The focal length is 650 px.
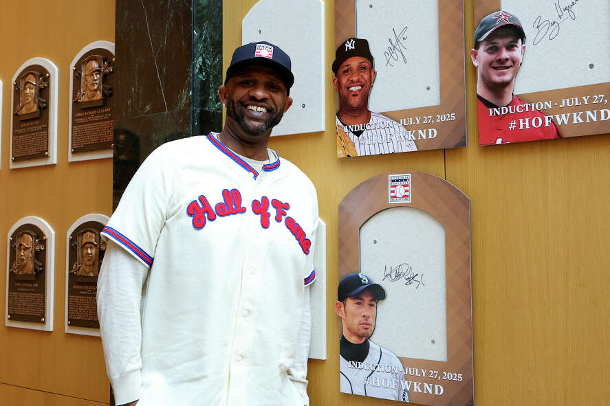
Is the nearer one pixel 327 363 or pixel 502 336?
pixel 502 336

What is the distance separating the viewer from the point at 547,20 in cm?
188

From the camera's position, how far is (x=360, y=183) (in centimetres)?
222

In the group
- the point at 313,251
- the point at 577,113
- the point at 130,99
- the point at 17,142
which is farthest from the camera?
the point at 17,142

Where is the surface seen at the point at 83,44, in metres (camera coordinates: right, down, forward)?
(-1.05, -0.75, 3.05)

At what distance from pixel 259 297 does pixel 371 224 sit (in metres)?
0.48

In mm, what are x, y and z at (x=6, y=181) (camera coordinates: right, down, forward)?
(-1555, -111, 3365)

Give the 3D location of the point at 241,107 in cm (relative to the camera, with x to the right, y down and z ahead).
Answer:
(-20, -30, 201)

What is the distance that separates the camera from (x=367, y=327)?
85.1 inches

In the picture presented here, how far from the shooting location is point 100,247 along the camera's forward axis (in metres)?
2.87

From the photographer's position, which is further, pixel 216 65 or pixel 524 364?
pixel 216 65

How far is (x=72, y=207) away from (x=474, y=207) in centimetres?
193

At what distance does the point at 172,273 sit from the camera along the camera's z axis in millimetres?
1907

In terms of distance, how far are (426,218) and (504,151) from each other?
318 millimetres

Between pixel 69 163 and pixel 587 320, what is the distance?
92.6 inches

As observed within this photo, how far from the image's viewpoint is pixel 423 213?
208cm

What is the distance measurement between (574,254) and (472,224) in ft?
1.02

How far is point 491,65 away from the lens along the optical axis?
1.96 meters

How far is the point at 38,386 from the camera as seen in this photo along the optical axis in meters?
3.12

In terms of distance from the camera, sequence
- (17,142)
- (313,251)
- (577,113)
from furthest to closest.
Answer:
1. (17,142)
2. (313,251)
3. (577,113)

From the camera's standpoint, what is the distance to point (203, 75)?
8.22ft

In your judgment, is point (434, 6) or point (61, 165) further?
point (61, 165)

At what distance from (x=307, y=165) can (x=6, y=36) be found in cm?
204
